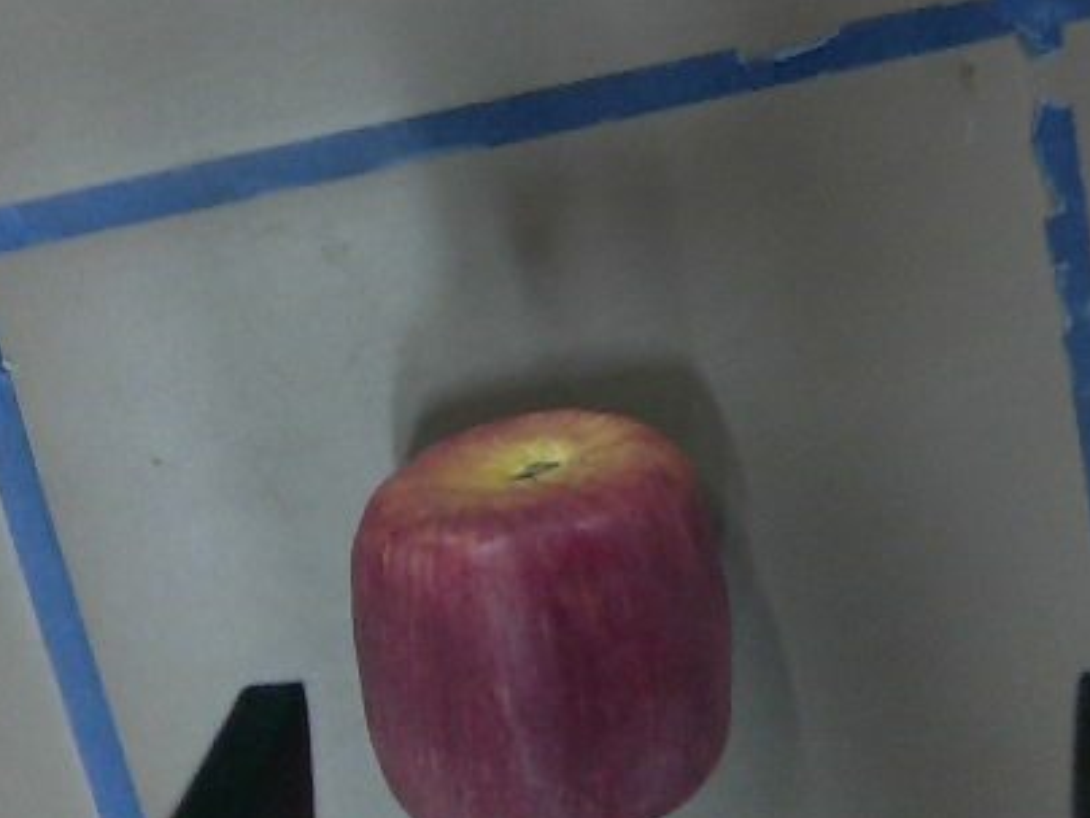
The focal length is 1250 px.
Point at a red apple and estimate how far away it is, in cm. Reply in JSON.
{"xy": [540, 608], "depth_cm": 21.2}
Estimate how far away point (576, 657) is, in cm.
21.3
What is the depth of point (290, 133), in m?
0.26
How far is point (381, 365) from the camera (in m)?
0.27
